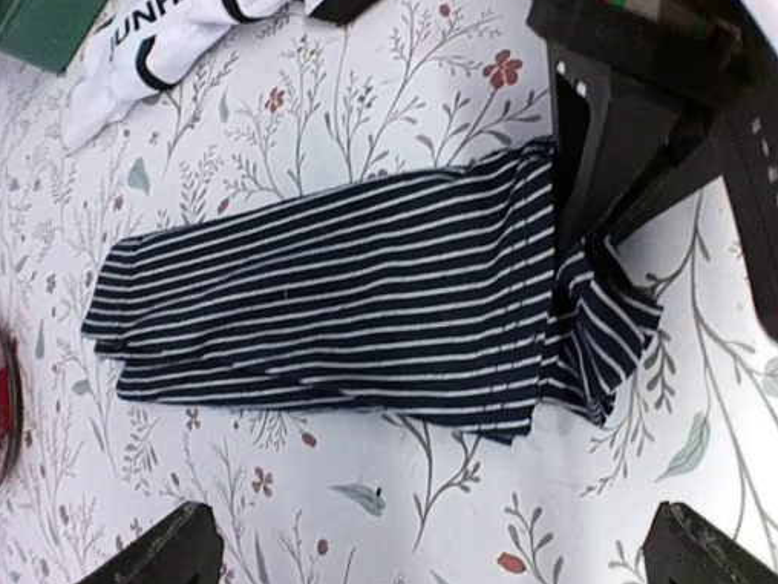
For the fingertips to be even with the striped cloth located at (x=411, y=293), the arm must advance 112 mm.
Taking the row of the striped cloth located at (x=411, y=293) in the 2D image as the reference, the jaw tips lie below it.
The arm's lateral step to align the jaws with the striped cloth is 9 mm left.
